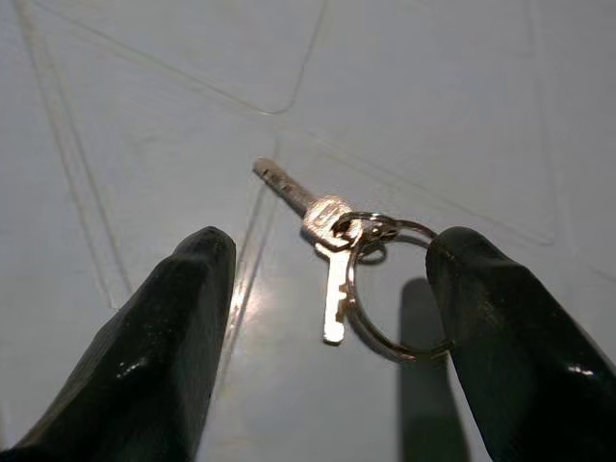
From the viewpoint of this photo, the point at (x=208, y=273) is 7.5 cm away.
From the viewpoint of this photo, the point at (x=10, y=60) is 12.4 cm away.
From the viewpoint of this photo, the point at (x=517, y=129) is 16.1 cm away.
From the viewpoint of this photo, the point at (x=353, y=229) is 11.8 cm away.
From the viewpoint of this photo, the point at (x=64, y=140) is 11.4 cm away.
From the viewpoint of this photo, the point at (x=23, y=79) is 12.1 cm away.
